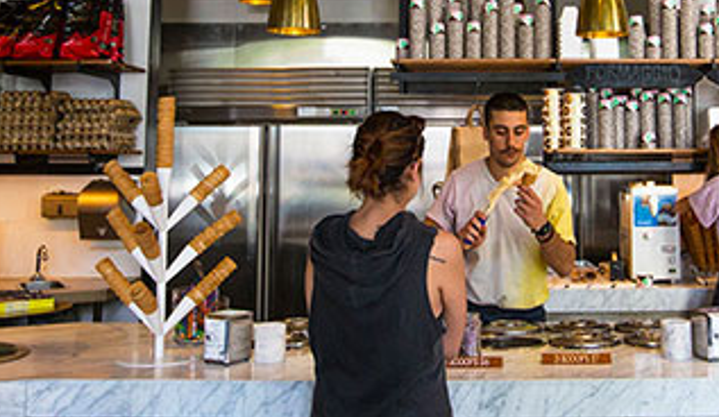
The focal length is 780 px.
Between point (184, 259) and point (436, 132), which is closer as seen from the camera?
point (184, 259)

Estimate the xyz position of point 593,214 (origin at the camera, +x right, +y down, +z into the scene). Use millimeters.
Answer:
(1429, 34, 4715)

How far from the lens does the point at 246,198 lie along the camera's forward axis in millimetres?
4948

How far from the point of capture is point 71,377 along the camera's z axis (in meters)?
2.13

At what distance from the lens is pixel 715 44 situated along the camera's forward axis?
4283 mm

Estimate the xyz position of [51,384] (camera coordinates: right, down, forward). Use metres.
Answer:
(-0.81, 0.46, 2.10)

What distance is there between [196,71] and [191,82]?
80 mm

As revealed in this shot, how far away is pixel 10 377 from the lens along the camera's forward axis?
2154mm

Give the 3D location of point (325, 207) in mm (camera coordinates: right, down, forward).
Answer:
(-209, -9, 4918)

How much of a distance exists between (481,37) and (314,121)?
1222 mm

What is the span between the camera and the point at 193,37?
5.12 metres

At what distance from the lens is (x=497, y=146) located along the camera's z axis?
120 inches

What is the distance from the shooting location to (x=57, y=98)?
450cm

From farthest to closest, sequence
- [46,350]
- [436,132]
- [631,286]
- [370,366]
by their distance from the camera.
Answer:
1. [436,132]
2. [631,286]
3. [46,350]
4. [370,366]

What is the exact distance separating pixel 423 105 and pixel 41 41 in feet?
7.33

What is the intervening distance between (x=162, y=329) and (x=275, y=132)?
2743 mm

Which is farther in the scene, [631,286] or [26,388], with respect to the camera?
[631,286]

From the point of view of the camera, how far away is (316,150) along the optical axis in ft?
16.2

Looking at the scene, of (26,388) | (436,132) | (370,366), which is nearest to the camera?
(370,366)

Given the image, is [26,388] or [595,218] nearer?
[26,388]

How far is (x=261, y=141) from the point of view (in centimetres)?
495

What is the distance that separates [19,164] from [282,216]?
157 centimetres

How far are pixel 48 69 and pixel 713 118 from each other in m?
3.93
